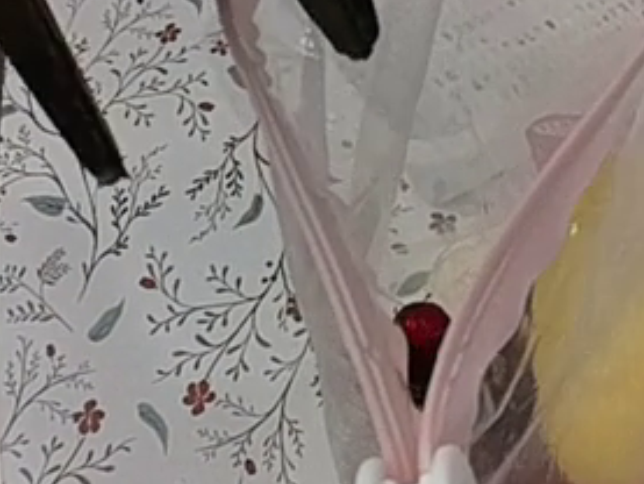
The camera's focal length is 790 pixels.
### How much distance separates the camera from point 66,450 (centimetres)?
roughly 40.8 centimetres

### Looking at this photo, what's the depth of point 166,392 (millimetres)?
roughly 420 millimetres

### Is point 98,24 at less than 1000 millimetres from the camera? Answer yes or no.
yes

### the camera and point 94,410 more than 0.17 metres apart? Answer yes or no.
yes

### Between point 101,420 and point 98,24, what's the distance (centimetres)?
roughly 30.9 centimetres

